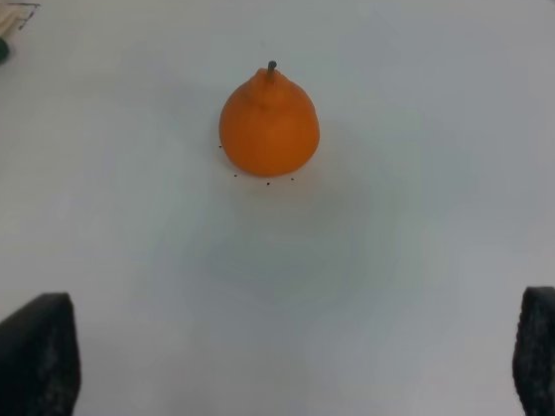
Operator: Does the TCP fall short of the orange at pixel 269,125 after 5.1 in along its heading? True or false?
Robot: true
